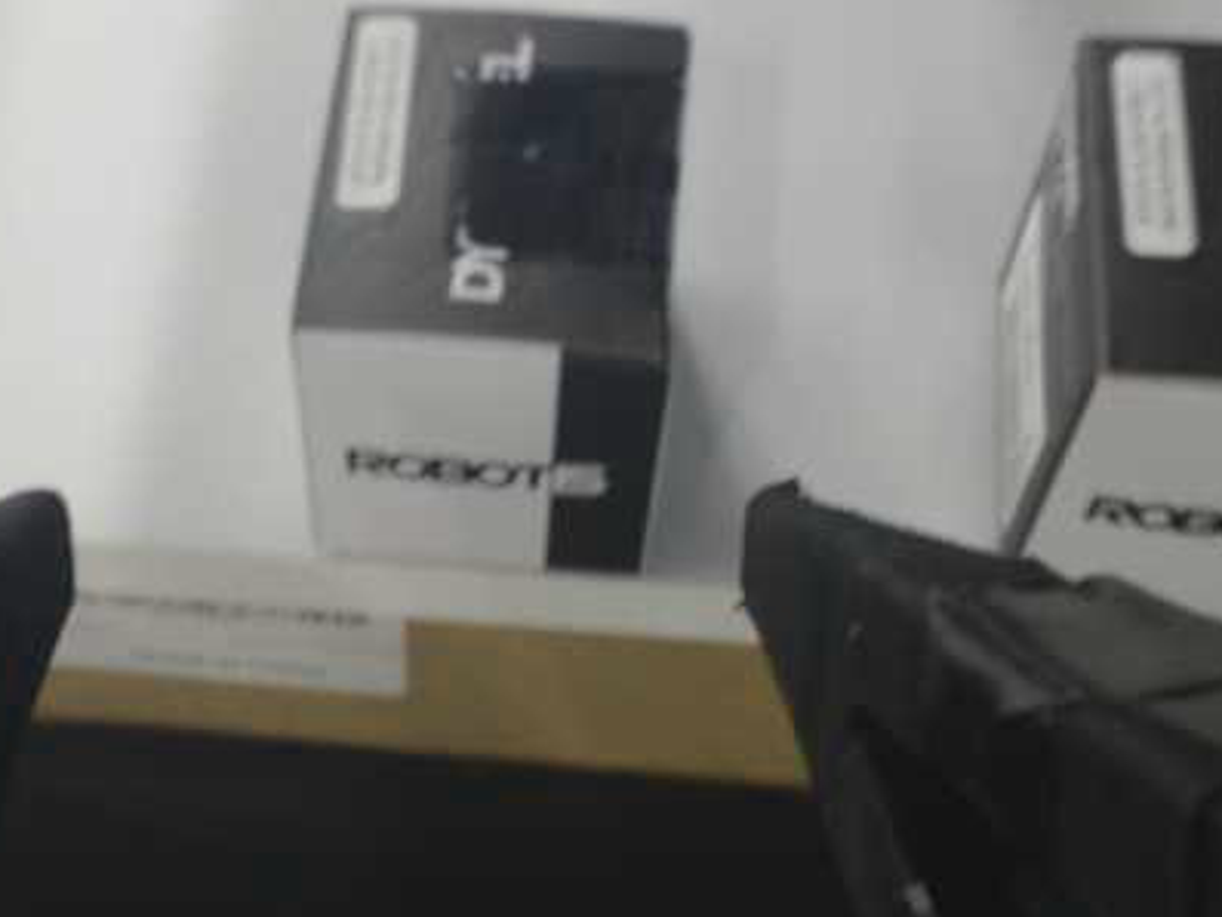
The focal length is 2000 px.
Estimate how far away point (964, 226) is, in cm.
32.4
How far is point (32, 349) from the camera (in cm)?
31.7
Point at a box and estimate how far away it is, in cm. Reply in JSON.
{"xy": [478, 327], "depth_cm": 24.7}
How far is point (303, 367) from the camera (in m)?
0.26
